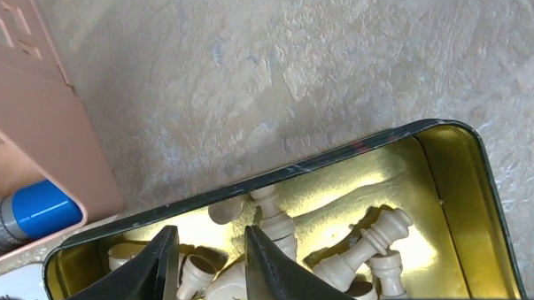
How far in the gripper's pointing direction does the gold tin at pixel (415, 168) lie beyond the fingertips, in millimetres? ~38 mm
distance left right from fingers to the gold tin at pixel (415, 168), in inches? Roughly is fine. right 4 in
